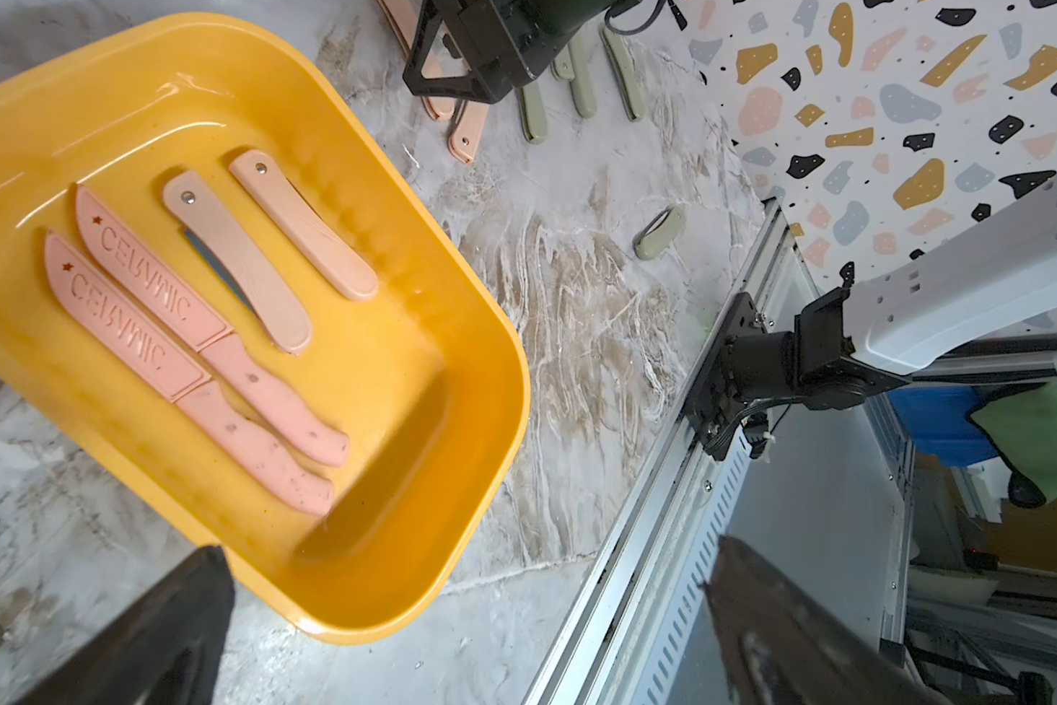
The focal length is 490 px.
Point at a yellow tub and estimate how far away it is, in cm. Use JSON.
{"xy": [187, 91], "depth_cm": 22.9}
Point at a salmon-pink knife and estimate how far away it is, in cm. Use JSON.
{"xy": [120, 250], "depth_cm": 21.6}
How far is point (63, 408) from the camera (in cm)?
15.3
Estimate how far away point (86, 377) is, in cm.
20.6
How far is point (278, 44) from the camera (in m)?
0.22
